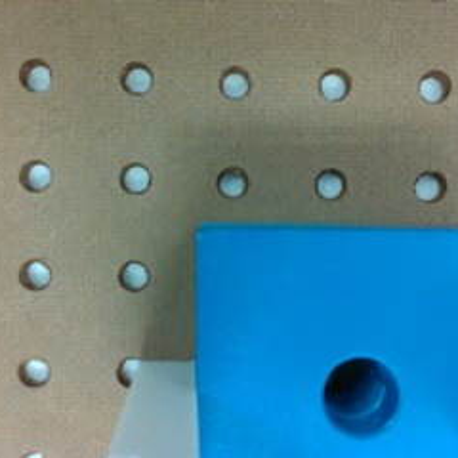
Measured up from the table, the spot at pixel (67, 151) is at 0 cm.
